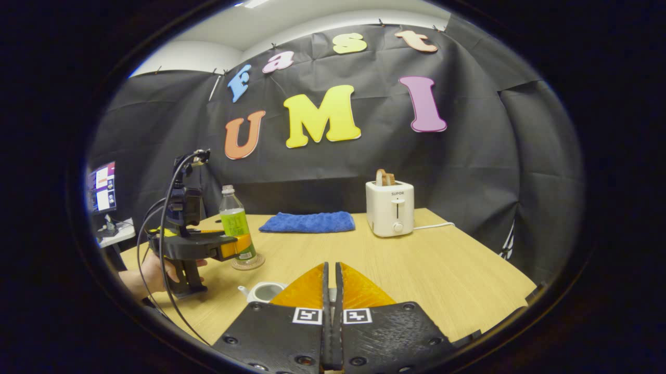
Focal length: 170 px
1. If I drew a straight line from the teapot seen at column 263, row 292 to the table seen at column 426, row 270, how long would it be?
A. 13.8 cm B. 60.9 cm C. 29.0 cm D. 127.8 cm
C
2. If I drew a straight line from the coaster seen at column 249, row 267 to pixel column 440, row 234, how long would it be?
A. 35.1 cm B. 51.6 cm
B
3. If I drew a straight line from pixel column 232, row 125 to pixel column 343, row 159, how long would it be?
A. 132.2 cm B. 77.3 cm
B
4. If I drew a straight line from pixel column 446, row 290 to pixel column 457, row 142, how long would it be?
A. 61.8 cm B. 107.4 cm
A
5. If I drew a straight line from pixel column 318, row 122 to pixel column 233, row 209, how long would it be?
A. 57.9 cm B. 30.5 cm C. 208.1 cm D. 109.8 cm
A
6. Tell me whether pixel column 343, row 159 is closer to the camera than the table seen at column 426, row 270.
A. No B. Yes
A
